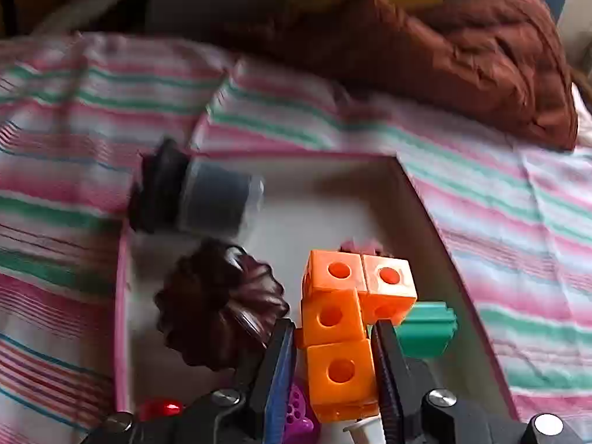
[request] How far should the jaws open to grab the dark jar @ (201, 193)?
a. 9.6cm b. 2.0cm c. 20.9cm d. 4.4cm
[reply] d
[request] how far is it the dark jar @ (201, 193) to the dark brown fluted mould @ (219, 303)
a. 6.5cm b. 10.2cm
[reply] a
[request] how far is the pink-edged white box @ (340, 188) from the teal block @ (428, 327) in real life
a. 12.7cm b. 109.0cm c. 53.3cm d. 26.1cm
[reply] a
